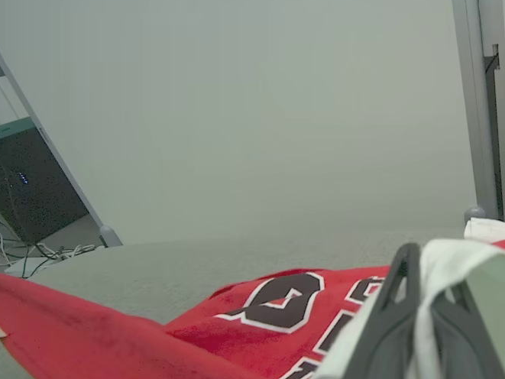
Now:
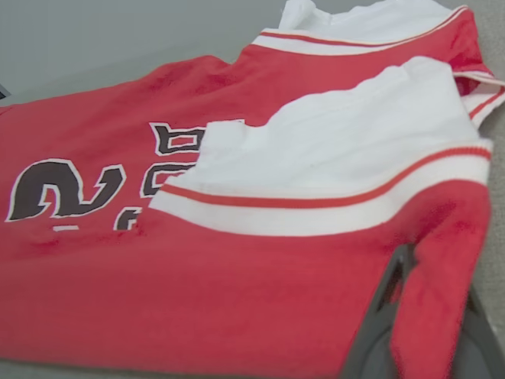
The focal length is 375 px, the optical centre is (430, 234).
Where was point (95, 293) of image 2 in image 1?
out of view
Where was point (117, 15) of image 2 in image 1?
[220, 180]
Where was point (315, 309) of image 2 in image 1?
out of view
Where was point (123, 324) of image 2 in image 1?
out of view
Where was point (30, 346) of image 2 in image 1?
out of view
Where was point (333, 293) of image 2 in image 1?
out of view
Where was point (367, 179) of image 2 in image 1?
out of view
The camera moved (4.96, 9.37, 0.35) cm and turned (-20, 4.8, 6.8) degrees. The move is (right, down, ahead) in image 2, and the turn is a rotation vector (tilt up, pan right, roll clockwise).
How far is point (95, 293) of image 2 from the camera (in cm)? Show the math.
Match in image 1: out of view, so can't triangulate
Estimated depth ~ 14.5 cm
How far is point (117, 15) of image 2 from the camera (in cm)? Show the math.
Match in image 1: (220, 180)
Lens distortion: too large to triangulate
Estimated depth ~ 66.8 cm
